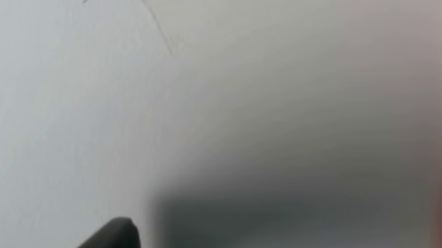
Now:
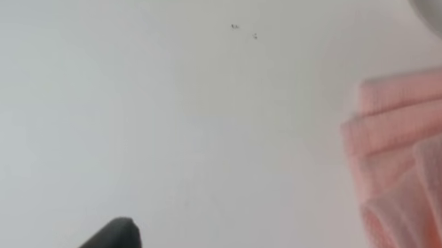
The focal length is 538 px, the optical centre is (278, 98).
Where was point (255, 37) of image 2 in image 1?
out of view
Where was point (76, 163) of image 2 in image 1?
out of view
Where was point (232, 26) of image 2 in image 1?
out of view
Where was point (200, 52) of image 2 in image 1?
out of view
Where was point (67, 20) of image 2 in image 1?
out of view
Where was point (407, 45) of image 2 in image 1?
out of view
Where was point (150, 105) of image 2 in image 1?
out of view
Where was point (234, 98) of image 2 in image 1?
out of view
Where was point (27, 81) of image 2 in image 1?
out of view
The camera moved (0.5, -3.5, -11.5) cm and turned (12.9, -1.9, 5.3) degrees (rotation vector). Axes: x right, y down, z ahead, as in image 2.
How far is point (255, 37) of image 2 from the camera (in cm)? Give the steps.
In image 1: out of view, so can't triangulate
Estimated depth ≈ 20.9 cm
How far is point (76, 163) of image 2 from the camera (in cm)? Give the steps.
In image 1: out of view, so can't triangulate
Estimated depth ≈ 21.7 cm
